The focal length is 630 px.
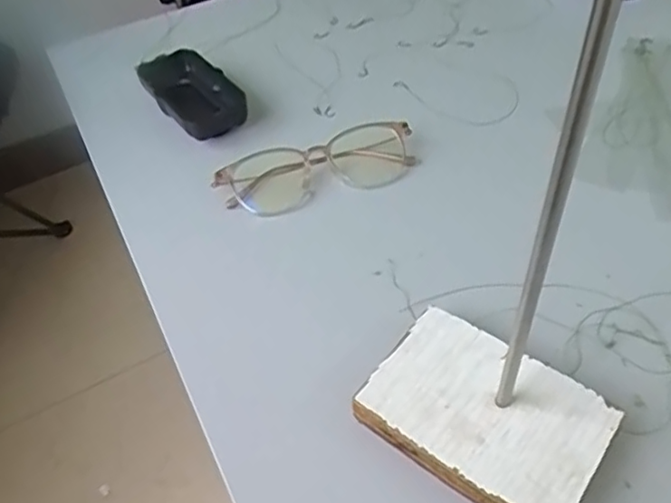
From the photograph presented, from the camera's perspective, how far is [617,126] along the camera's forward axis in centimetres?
43.2

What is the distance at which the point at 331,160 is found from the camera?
41.8cm

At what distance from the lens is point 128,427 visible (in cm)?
115.0

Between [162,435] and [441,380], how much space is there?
3.230 ft

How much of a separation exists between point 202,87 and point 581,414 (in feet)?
1.19

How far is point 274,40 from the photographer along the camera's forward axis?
544 mm

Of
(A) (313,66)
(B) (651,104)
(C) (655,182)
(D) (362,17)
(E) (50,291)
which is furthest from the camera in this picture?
(E) (50,291)

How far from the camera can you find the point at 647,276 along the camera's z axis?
33.7cm

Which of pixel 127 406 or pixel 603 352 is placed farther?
pixel 127 406

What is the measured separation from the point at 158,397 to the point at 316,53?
33.80 inches

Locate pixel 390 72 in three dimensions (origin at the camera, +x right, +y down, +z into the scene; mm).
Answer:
(44, -143, 501)

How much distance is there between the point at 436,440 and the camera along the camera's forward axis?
10.50 inches

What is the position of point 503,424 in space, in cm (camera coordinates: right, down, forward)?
(7.2, 7.4, 26.9)

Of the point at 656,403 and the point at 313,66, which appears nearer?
the point at 656,403

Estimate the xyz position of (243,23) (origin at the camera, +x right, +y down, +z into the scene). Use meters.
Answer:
(-0.083, -0.206, 0.565)

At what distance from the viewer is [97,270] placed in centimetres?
128.5

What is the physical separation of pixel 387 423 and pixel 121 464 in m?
0.98

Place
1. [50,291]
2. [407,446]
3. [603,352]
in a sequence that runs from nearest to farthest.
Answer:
[407,446], [603,352], [50,291]

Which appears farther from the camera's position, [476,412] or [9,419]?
[9,419]

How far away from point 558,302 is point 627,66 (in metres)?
0.25

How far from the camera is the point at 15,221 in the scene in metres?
1.23

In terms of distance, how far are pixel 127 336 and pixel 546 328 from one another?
3.424ft

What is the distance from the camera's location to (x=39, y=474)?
1083mm
